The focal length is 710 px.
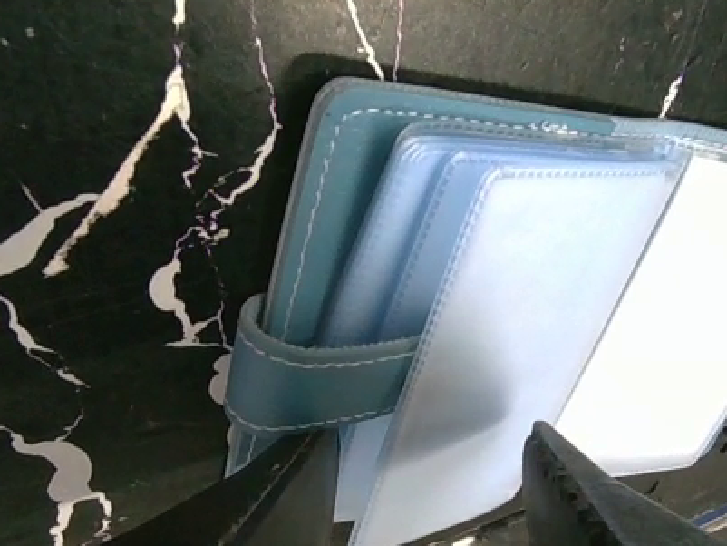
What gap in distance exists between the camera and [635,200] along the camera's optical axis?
13.0 cm

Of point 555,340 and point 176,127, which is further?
point 555,340

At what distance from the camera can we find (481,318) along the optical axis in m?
0.124

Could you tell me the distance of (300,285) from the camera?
0.121 metres

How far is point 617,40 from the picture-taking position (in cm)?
12.7

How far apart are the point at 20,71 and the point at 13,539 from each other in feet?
0.301

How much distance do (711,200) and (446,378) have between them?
7.4cm

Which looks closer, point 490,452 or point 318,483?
point 318,483

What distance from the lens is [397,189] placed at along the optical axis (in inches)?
4.31

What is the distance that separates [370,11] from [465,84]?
0.071 ft

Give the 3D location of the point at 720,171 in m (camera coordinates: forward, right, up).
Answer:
(0.147, 0.076, 0.022)

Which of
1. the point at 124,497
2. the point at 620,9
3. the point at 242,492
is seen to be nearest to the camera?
the point at 242,492

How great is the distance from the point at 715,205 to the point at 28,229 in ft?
0.437

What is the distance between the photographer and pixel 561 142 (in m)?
0.116

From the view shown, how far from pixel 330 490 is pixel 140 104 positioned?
0.260ft

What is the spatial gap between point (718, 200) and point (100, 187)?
0.124m

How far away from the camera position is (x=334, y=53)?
0.355 ft

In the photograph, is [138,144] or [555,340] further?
[555,340]

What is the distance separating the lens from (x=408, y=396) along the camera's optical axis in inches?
5.06

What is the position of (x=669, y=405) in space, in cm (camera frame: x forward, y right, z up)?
(18.6, 8.4, -3.6)

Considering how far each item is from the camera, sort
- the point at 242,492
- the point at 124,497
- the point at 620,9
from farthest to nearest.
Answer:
the point at 124,497
the point at 620,9
the point at 242,492

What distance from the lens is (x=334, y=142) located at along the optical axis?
0.360ft

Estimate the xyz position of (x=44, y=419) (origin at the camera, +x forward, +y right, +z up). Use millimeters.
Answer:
(126, -54, -25)
